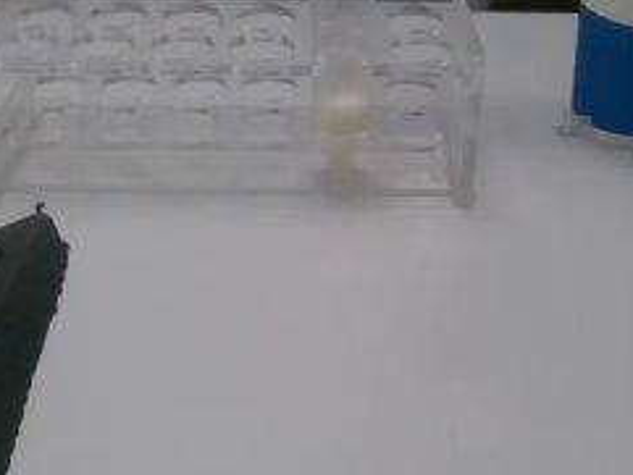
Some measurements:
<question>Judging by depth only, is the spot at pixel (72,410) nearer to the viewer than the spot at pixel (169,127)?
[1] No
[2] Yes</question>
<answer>2</answer>
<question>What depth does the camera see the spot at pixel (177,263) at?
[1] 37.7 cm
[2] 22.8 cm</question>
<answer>1</answer>
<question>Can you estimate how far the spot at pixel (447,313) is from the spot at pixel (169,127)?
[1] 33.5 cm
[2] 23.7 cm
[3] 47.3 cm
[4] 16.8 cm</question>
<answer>4</answer>
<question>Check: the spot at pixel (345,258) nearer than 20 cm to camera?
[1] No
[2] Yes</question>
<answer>1</answer>
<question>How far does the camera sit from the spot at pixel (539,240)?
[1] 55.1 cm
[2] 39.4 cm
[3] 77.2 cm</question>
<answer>2</answer>
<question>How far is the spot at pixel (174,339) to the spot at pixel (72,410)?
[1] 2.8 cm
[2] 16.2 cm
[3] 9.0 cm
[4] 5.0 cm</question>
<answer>4</answer>
